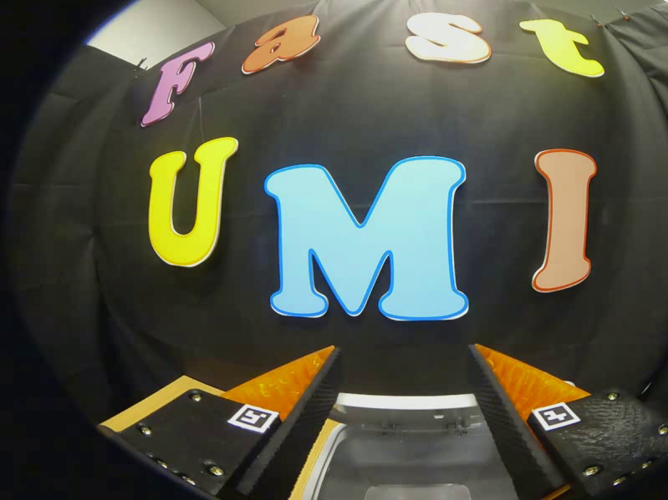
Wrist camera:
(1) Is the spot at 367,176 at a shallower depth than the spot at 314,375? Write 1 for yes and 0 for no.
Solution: 0
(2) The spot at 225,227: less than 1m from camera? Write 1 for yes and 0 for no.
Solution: 1
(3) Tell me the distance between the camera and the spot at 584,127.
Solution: 0.290m
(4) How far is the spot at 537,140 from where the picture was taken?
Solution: 0.329m
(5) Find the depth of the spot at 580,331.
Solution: 0.366m
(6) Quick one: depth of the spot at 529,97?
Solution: 0.321m
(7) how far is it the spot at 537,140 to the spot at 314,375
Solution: 0.512m
